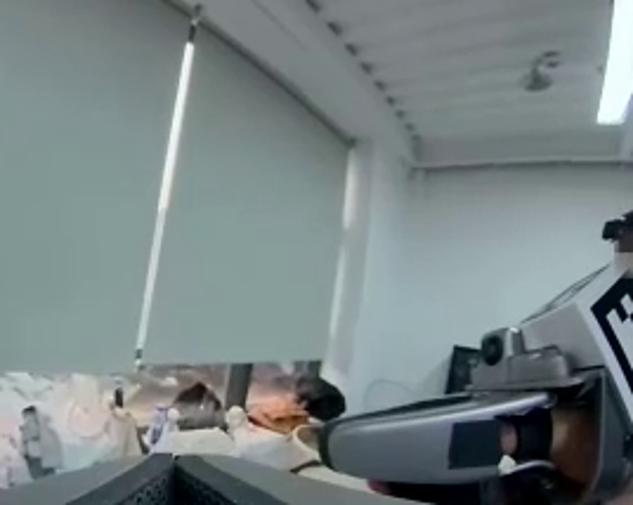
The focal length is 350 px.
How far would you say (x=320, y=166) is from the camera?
2628mm

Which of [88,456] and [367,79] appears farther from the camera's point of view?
[367,79]

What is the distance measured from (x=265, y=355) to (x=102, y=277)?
1200 millimetres

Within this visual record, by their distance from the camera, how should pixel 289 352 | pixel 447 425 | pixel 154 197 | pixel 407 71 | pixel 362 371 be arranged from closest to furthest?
pixel 447 425, pixel 154 197, pixel 289 352, pixel 407 71, pixel 362 371

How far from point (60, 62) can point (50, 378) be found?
138.1 cm

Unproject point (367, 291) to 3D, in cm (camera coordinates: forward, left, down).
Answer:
(288.7, -39.2, 29.4)

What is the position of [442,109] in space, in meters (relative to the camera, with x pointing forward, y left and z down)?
(3.075, -1.089, -1.157)

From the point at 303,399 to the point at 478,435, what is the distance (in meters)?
2.45

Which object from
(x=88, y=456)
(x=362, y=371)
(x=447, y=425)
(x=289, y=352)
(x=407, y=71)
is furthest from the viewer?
(x=362, y=371)

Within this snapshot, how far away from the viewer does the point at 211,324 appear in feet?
5.65

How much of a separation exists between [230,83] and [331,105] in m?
0.96

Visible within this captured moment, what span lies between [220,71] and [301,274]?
133.9cm

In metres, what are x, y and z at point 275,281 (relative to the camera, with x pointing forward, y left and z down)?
(2.184, 0.241, 0.177)

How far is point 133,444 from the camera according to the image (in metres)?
1.09

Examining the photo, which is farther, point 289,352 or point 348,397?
point 348,397

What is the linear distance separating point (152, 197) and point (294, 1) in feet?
4.60

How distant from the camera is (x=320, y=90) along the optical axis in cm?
243.7

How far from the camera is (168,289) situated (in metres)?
1.49

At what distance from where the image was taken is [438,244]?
355.4cm

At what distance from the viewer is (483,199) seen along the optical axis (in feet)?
11.48

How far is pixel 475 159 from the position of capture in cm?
346.8

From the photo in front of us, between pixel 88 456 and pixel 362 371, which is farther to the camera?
pixel 362 371

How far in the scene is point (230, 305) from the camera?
184.3 centimetres
